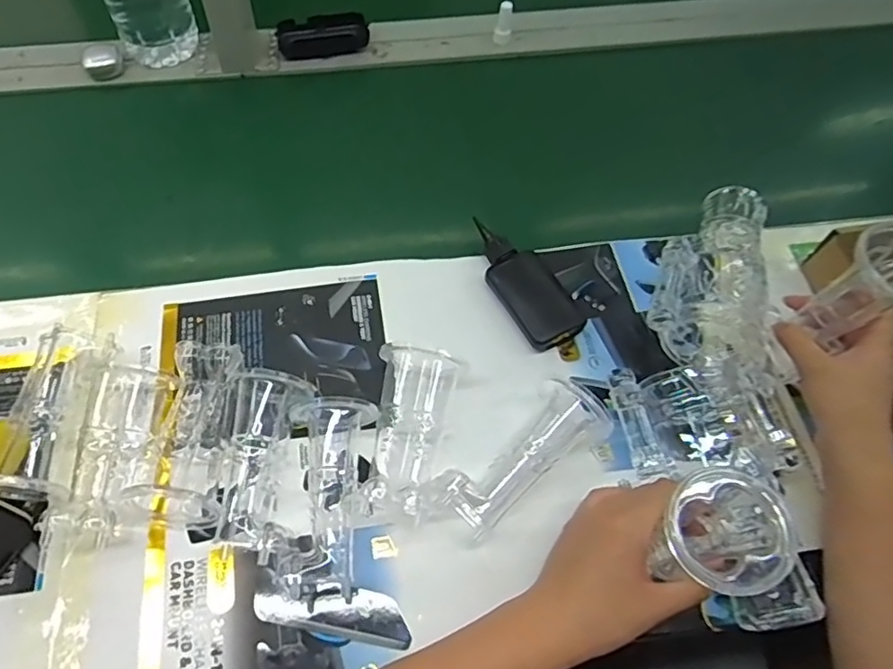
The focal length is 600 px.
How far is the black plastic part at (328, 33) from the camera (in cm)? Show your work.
Endpoints: (277, 42), (369, 31)
True size: about 11.6 cm
Size in the image = sqrt((369 - 277)^2 + (42 - 31)^2) = 93 px
Distance from the camera = focal length * true size / size in the image = 600 * 11.6 / 93 = 74.8 cm
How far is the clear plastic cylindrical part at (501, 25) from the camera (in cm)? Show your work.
Endpoints: (510, 0), (499, 45)
True size: about 5.7 cm
Size in the image = sqrt((510 - 499)^2 + (45 - 0)^2) = 46 px
Distance from the camera = focal length * true size / size in the image = 600 * 5.7 / 46 = 74.3 cm
